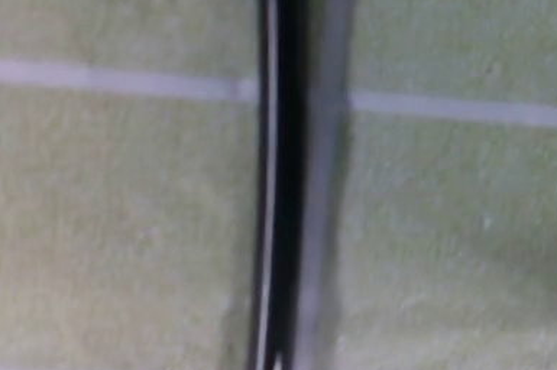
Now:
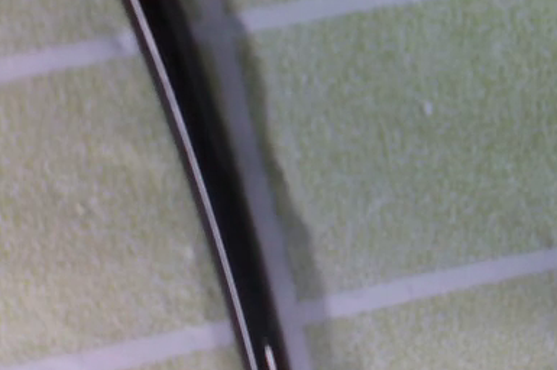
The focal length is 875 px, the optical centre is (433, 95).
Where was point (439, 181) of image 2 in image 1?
[476, 292]
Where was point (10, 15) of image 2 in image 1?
[149, 34]
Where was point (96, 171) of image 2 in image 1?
[169, 199]
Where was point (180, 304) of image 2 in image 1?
[199, 351]
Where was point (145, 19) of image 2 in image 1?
[275, 72]
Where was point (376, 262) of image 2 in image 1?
[396, 356]
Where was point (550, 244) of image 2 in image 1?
out of view
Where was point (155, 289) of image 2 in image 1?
[181, 330]
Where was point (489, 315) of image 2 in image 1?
out of view
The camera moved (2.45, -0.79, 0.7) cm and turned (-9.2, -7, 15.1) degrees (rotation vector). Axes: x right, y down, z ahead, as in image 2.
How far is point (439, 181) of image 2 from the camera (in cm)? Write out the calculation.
Match in image 1: (476, 292)
Lens distortion: small
Corrected for the turn = (476, 292) rotated by (9.2, 7, -15.1) degrees = (613, 120)
Disparity in x = 613 − 439 = 174 px
Pixels from centre = 613 − 433 = 180 px
Depth = (focal length × move right − pixels from centre × move ahead) ÷ disparity = (875 × 2.45 − 180 × 0.7) ÷ 174 = (2143.75 − 126) ÷ 174 = 2017.75 ÷ 174 = 11.6 cm
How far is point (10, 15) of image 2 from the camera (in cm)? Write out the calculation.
Match in image 1: (149, 34)
Lens distortion: too large to triangulate
Depth ≈ 10.4 cm
